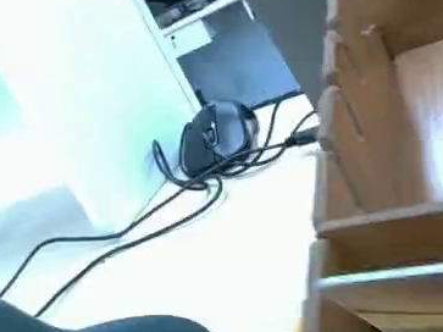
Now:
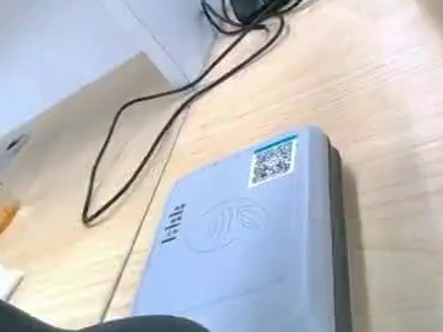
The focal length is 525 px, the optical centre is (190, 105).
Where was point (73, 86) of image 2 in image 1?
[37, 187]
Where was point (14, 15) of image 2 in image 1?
out of view
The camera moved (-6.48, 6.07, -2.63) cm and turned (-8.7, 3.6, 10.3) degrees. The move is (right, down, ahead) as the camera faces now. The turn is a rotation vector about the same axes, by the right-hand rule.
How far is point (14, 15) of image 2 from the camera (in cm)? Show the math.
Match in image 1: out of view, so can't triangulate
Depth ≈ 60.2 cm
